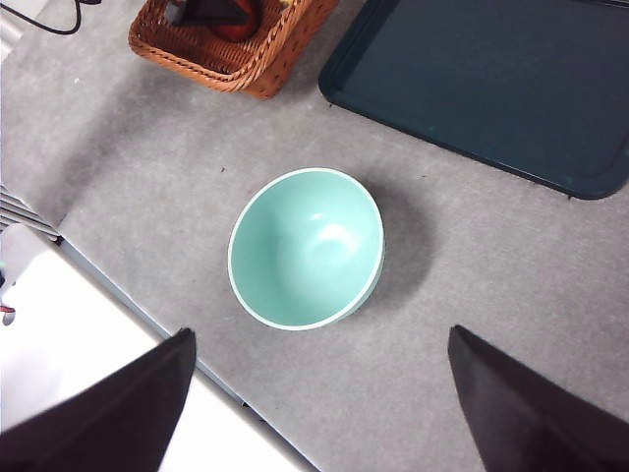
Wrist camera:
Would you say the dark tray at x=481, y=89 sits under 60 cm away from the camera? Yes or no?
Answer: Yes
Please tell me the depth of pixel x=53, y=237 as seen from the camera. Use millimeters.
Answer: The depth is 513 mm.
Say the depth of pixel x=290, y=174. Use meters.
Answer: Close to 0.337 m.
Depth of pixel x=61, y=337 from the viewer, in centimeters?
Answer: Roughly 44.5 cm.
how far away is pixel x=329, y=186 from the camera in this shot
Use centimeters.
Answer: Maybe 33.5 cm.
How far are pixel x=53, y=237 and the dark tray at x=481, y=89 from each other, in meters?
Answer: That's roughly 0.479 m.
